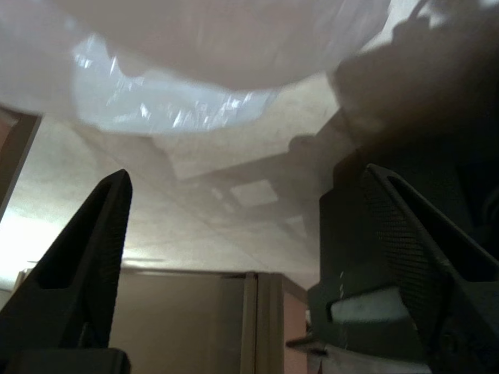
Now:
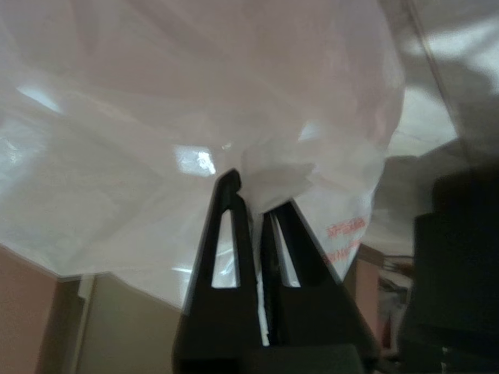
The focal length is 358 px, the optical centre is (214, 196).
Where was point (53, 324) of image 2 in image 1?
out of view
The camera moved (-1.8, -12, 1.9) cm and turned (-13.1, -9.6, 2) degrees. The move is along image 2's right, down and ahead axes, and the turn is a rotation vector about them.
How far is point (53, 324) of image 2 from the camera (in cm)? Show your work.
Same point in image 1: out of view, so can't triangulate
Estimated depth ≈ 34.2 cm
